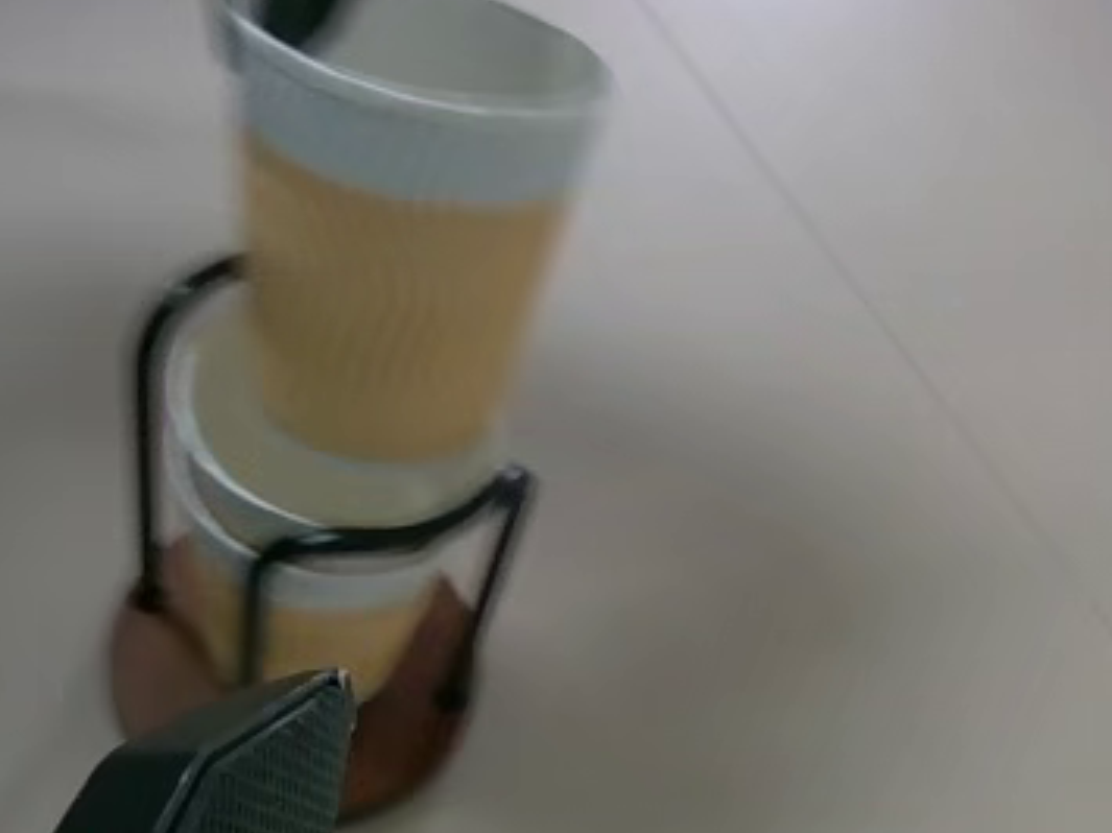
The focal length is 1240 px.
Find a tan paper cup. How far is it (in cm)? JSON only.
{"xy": [418, 145], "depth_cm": 20.3}
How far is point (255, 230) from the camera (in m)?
0.232
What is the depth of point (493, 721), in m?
0.374
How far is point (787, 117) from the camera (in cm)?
61.3
